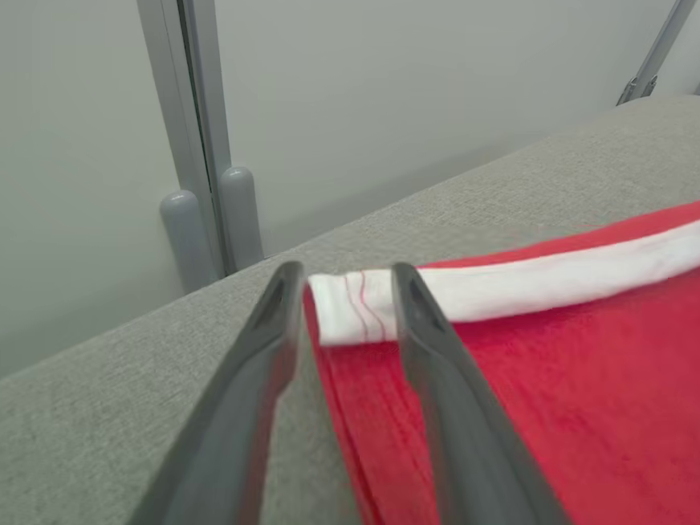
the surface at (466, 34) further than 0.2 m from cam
Yes

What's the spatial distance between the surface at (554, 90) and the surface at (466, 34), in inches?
10.2 in

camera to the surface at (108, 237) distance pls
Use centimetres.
38.4 cm

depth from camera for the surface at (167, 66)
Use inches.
12.7 in

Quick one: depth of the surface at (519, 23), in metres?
0.515 m

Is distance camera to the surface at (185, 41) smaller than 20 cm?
No

